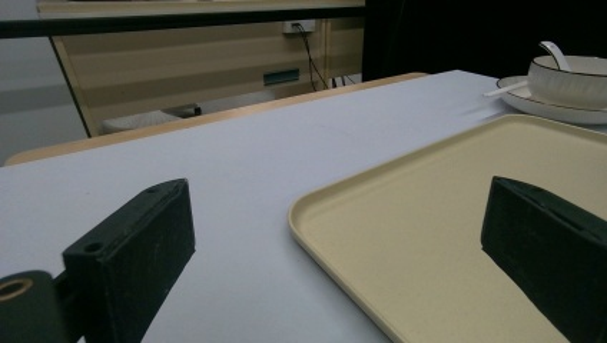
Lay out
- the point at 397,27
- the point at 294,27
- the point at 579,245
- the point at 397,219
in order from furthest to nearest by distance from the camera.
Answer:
the point at 294,27, the point at 397,27, the point at 397,219, the point at 579,245

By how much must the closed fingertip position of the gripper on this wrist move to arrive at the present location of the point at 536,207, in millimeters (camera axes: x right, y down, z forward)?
(47, 1, -39)

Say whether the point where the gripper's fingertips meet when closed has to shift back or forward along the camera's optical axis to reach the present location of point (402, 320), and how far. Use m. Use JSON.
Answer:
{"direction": "forward", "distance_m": 0.056}

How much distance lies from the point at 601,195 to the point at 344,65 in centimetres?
158.2

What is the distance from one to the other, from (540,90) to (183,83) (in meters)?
1.255

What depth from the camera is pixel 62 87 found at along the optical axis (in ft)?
3.542

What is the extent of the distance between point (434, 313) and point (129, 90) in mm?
1354

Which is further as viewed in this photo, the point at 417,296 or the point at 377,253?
the point at 377,253

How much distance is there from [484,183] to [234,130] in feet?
0.950

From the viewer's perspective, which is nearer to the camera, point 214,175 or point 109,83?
point 214,175

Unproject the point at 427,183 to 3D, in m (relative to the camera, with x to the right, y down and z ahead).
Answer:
(0.115, 0.011, 0.288)

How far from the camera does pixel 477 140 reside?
1.199 feet

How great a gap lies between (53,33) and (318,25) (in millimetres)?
1077

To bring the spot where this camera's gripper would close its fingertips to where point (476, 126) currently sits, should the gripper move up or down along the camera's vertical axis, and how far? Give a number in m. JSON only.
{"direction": "up", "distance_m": 0.063}

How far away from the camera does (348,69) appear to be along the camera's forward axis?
69.05 inches

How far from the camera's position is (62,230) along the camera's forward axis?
0.237 metres

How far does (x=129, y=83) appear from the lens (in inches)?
47.56

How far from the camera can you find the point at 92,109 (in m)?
1.178

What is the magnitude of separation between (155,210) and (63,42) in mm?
1330

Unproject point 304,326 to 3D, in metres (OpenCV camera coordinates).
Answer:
(0.000, 0.084, 0.168)

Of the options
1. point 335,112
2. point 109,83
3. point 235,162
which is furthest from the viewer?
point 109,83

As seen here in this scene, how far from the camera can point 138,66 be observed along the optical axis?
1.196 meters

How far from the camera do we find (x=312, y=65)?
1.617m

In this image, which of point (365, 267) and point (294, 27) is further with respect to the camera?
point (294, 27)

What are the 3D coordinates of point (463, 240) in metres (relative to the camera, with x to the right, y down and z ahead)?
(0.115, 0.050, 0.222)

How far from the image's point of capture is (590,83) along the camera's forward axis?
36.5 cm

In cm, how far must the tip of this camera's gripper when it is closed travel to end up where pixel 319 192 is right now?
14.8
